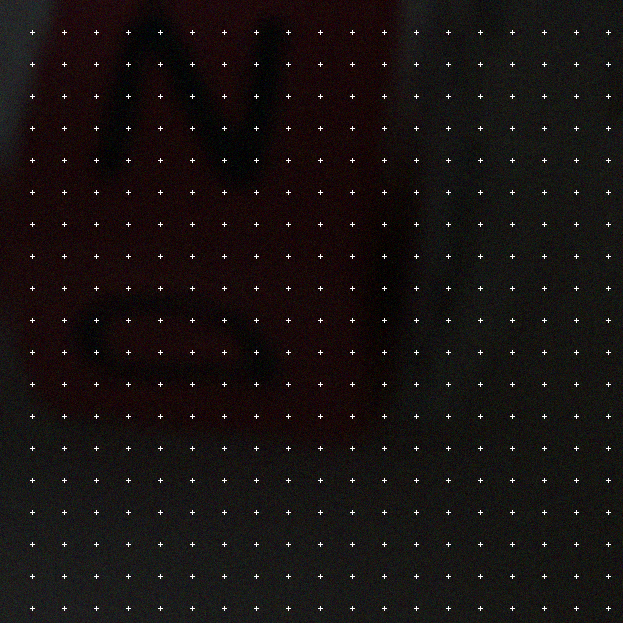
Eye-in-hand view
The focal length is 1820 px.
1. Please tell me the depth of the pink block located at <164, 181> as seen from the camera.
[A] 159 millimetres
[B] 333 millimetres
[A] 159 millimetres
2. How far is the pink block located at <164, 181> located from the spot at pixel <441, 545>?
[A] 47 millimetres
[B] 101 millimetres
[A] 47 millimetres
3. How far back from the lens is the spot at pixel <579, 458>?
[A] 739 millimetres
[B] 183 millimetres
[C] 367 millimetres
[B] 183 millimetres
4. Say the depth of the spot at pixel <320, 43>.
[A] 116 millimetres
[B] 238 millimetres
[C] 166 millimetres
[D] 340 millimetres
[C] 166 millimetres
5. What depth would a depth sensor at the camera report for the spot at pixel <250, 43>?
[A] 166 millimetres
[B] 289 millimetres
[A] 166 millimetres
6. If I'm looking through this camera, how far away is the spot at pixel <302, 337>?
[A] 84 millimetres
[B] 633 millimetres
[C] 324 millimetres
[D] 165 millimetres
[D] 165 millimetres
